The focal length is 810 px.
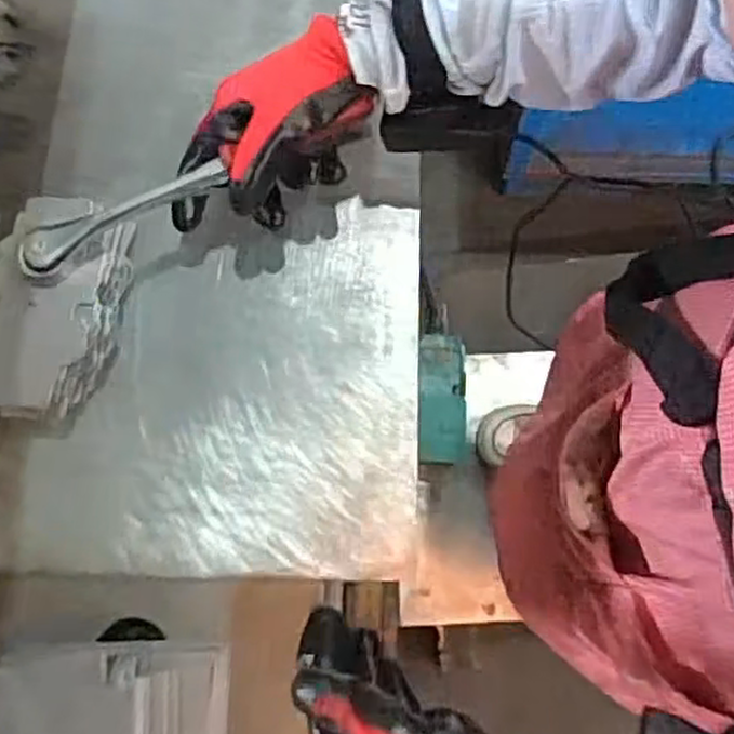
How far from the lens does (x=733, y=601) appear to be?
0.42m

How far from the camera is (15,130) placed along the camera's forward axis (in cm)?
57.2

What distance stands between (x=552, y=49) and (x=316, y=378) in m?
0.26

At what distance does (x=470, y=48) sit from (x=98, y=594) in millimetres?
381

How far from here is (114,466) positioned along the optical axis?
53.5cm

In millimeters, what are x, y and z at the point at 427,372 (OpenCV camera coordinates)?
(95, -5, 1260)

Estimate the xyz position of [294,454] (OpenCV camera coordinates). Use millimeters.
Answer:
(-43, 47, 532)

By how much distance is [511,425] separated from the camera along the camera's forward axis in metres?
1.30

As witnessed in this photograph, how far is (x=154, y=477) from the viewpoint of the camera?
535 mm

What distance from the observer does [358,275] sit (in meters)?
0.55

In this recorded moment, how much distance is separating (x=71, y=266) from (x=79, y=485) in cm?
13.6

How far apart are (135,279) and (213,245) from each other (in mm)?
53

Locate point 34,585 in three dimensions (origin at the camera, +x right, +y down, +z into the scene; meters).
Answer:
(-0.190, 0.116, 0.525)

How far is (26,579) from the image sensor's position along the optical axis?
20.70 inches

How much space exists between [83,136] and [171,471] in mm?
240

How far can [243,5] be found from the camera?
575mm

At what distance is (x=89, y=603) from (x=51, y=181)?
0.27 meters

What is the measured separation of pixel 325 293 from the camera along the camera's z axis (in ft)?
1.79
